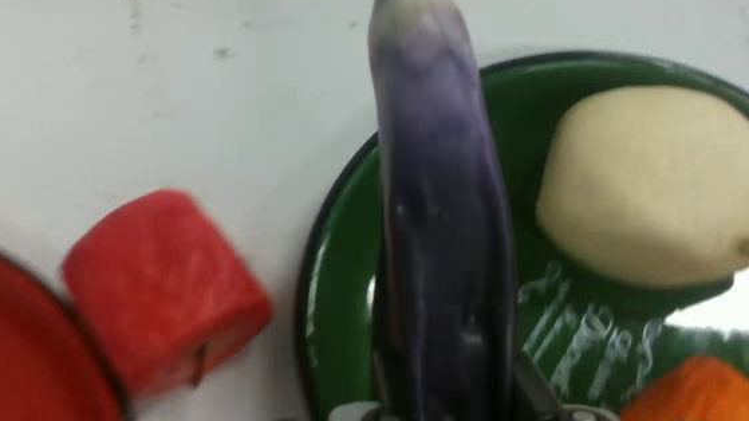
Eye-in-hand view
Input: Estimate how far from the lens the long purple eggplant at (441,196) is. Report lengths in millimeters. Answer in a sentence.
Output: Relative to the camera, the long purple eggplant at (441,196) sits at a depth of 157 mm.
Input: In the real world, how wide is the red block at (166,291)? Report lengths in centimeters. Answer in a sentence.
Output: In reality, the red block at (166,291) is 5.8 cm wide.
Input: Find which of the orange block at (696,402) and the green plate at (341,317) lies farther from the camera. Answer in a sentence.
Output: Of the orange block at (696,402) and the green plate at (341,317), the camera is farther from the green plate.
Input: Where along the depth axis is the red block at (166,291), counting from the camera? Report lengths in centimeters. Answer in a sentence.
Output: The depth of the red block at (166,291) is 27.8 cm.
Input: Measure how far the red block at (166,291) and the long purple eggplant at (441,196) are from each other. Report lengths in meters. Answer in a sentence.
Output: The red block at (166,291) and the long purple eggplant at (441,196) sit about 0.145 m from each other.
